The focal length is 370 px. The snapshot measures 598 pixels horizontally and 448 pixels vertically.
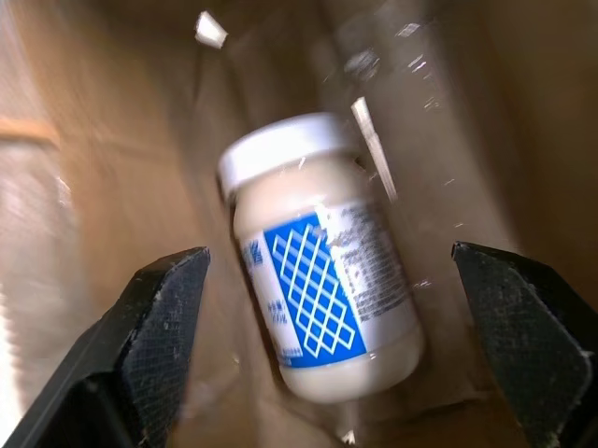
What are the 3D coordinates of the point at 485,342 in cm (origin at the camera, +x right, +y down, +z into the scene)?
(4.5, 2.8, 8.7)

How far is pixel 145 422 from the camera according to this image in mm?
64

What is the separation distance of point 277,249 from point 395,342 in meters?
0.045

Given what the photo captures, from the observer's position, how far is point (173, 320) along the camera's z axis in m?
0.076

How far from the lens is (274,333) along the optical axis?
118 mm

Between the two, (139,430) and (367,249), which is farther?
(367,249)

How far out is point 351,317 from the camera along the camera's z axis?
4.20 inches

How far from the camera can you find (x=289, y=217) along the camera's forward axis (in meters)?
0.110

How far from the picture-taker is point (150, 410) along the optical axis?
0.215ft

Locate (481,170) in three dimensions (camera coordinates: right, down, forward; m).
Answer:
(0.065, -0.019, 0.127)

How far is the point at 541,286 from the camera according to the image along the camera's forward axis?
70 millimetres

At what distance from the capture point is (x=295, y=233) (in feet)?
0.358

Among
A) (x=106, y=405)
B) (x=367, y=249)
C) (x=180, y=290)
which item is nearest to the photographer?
(x=106, y=405)

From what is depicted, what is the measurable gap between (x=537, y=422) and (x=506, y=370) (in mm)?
11

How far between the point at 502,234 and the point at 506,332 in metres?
0.056

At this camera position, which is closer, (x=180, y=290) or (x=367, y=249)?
(x=180, y=290)

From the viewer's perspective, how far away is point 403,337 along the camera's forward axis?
0.111m

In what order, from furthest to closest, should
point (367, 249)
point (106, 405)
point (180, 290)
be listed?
point (367, 249) → point (180, 290) → point (106, 405)

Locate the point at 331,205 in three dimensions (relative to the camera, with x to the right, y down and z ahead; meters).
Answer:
(0.011, -0.005, 0.109)

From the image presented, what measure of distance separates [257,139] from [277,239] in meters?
0.033

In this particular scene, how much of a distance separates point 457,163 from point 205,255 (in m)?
0.093

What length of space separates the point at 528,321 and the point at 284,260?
0.209 ft

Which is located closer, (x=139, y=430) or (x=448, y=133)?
(x=139, y=430)
